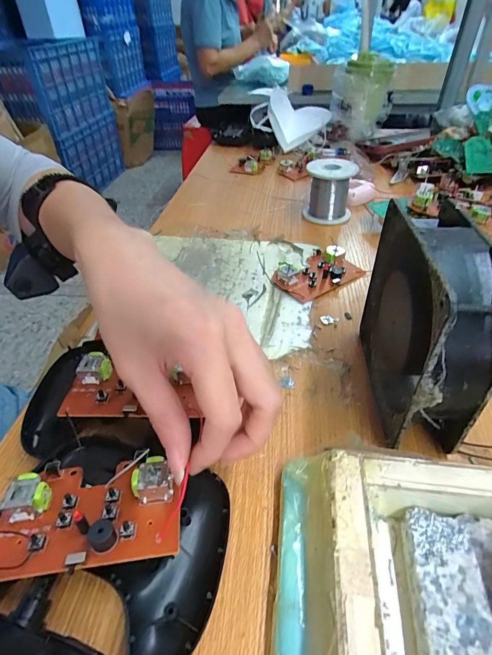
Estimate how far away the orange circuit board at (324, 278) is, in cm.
37.9
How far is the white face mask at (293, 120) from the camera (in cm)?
69.4
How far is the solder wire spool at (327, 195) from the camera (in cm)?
47.3
